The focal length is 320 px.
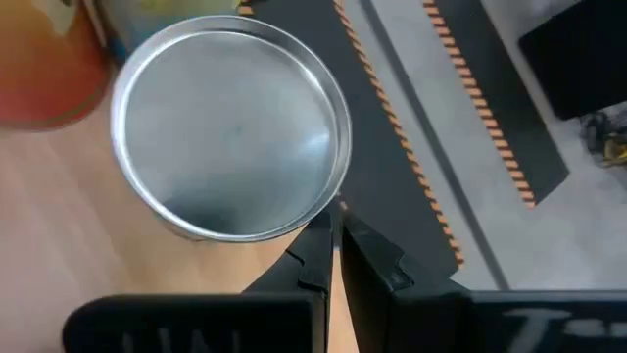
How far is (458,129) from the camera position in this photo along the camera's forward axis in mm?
1587

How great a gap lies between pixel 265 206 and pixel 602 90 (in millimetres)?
2263

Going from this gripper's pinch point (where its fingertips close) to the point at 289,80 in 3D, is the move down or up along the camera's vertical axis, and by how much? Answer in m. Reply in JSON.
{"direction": "up", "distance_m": 0.057}

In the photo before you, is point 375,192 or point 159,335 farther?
point 375,192

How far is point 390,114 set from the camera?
144.5cm

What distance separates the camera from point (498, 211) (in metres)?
1.57

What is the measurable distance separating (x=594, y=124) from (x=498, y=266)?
1.30m

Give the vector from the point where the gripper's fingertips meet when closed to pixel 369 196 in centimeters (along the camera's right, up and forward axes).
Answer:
(22.5, -6.8, 119.2)

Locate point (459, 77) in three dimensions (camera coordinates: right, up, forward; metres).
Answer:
(0.781, 0.513, 1.674)

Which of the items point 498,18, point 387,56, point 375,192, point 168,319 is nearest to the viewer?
point 168,319

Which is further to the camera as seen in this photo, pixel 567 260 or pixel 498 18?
pixel 498 18

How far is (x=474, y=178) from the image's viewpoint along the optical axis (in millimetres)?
1557

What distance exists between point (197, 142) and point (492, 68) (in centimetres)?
206.7

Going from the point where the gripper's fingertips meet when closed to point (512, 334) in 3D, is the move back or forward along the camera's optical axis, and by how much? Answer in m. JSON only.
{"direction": "back", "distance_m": 0.074}

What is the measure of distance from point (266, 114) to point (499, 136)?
187.1 cm

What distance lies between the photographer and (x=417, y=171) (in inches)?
56.64

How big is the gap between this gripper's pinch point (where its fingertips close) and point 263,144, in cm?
4.4

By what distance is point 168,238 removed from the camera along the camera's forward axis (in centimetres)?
16.4

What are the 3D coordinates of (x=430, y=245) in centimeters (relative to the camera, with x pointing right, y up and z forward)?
(50.6, -29.9, 135.6)

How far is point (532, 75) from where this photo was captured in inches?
75.16

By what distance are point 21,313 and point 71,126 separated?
0.09 metres

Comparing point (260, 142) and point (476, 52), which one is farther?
point (476, 52)

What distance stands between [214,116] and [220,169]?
0.02 metres

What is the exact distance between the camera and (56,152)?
154 mm

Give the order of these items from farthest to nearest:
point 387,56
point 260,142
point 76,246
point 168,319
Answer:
point 387,56 > point 76,246 > point 260,142 > point 168,319

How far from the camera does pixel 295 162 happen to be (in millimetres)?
124

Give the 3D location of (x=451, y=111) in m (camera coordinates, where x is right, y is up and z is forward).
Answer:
(0.699, 0.322, 1.597)
